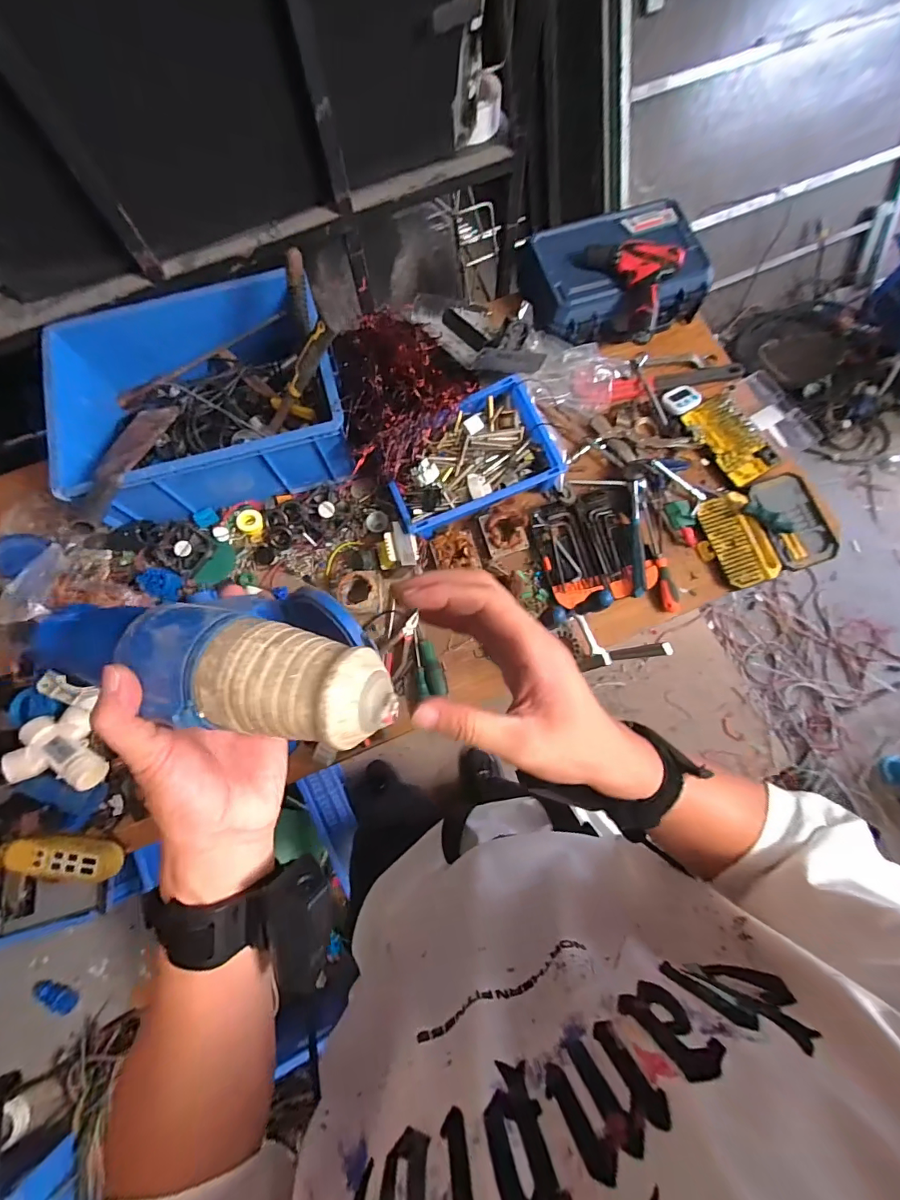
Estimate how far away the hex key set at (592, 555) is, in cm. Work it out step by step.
Edge pixels: (532, 558), (642, 531)
Physical size ≈ 21.6 cm
Size in the image = √((642 - 532)² + (558 - 531)²) = 113 px
Focal length ≈ 450 px
Distance = focal length · physical size / size in the image = 450 · 21.6 / 113 = 86.0 cm
